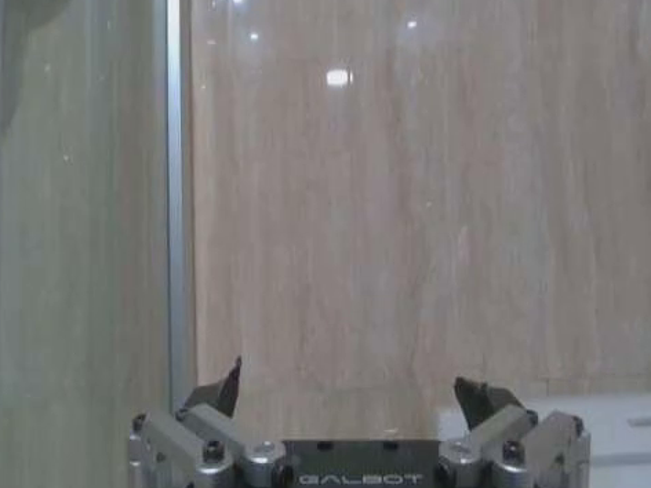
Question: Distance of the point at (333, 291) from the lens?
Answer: 0.737 metres

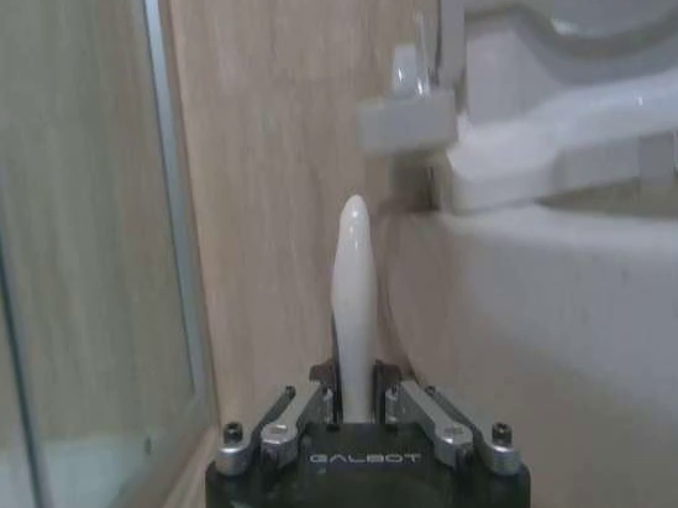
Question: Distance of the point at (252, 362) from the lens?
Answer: 0.731 metres

